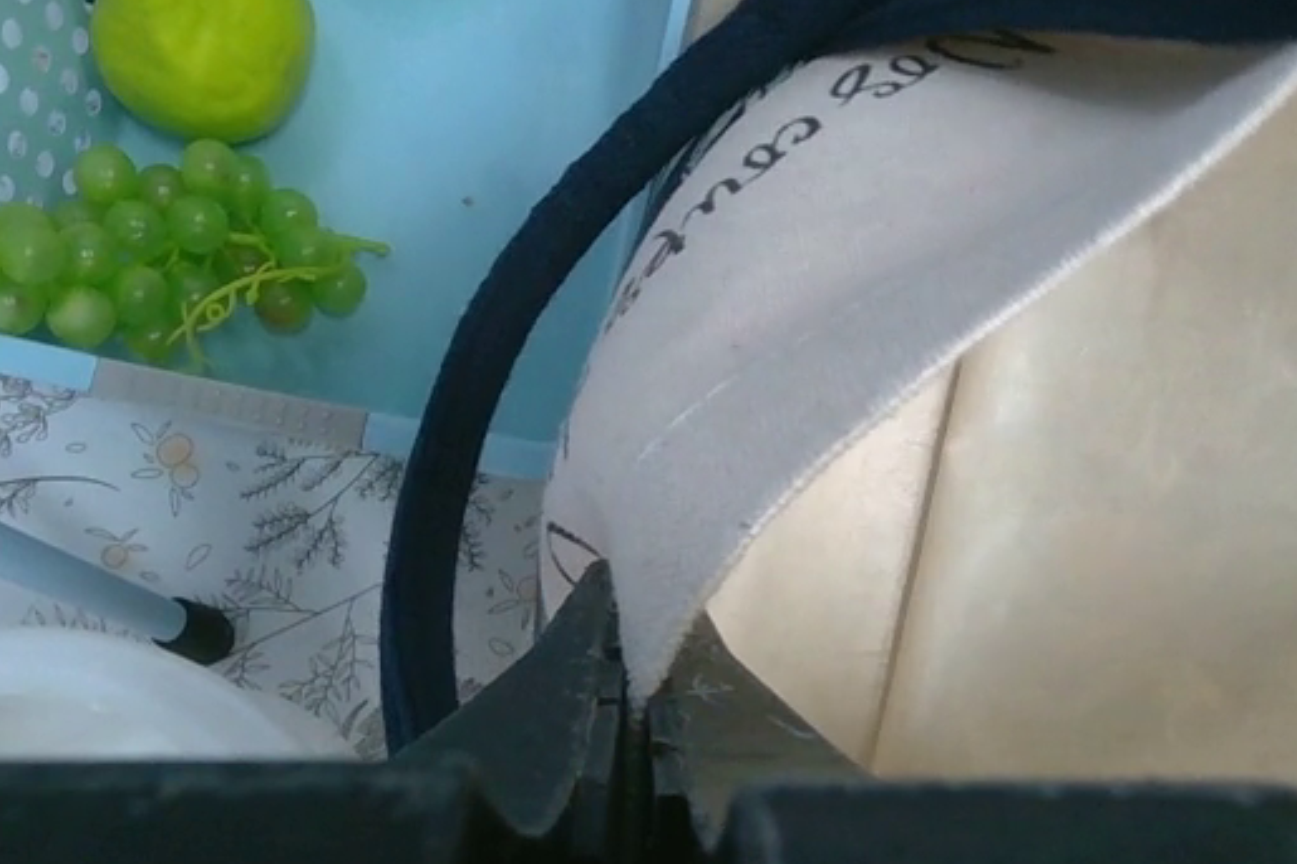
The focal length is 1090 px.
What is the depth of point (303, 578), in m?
0.381
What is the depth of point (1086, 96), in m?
0.117
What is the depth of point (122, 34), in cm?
34.0
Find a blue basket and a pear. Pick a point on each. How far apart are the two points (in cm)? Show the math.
Blue basket: at (550, 112), depth ≈ 40.2 cm
Pear: at (192, 16), depth ≈ 33.6 cm
Offset across the image ≈ 10.6 cm
Depth offset = 40.2 − 33.6 = 6.6 cm
Total distance = √(offset across the image² + depth offset²) = √(10.6² + 6.6²) = 12.5 cm
